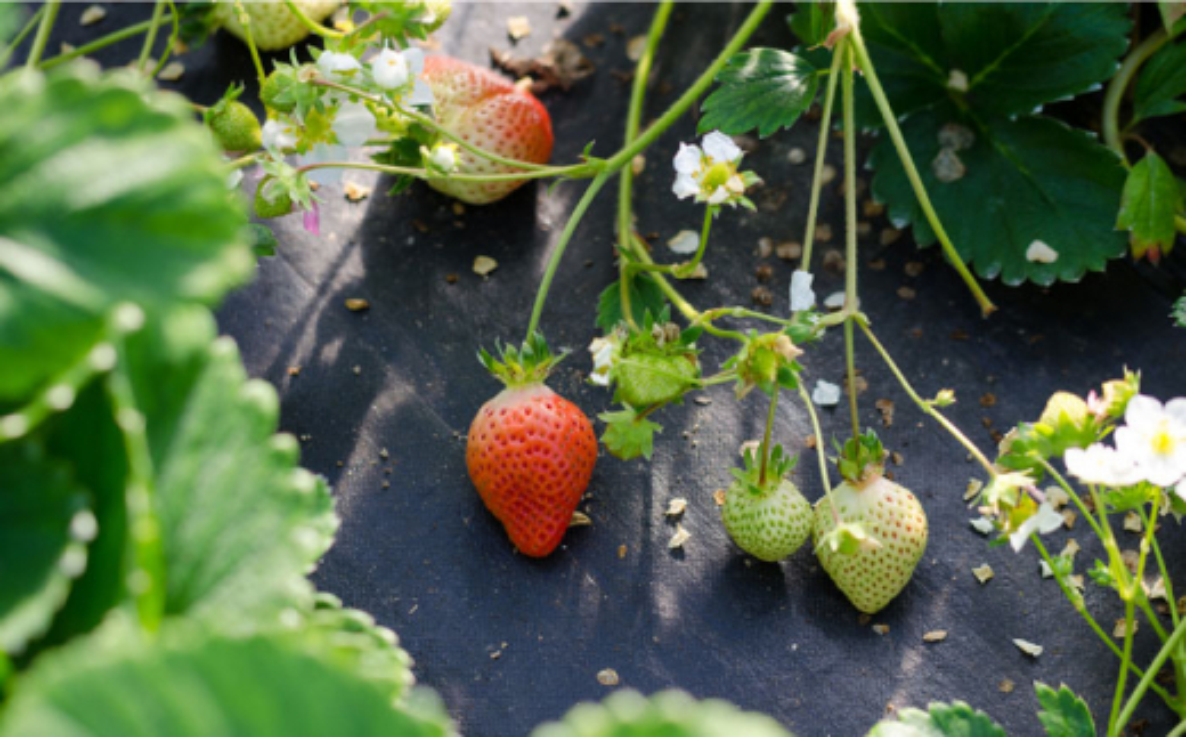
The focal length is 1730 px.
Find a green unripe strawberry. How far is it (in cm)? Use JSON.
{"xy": [872, 539], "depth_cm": 34.2}
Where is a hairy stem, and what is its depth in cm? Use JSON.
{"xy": [915, 172], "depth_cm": 36.3}
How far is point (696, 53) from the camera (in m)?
0.433
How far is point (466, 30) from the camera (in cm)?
43.6
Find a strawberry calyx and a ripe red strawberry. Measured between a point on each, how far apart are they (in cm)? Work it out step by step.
Strawberry calyx: at (521, 361), depth ≈ 37.1 cm
Ripe red strawberry: at (530, 450), depth ≈ 36.5 cm
Gap across the image ≈ 1.9 cm
Depth gap = 37.1 - 36.5 = 0.6 cm
Straight-line distance = √(gap across the image² + depth gap²) = √(1.9² + 0.6²) = 2.0 cm
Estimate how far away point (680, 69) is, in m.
0.432
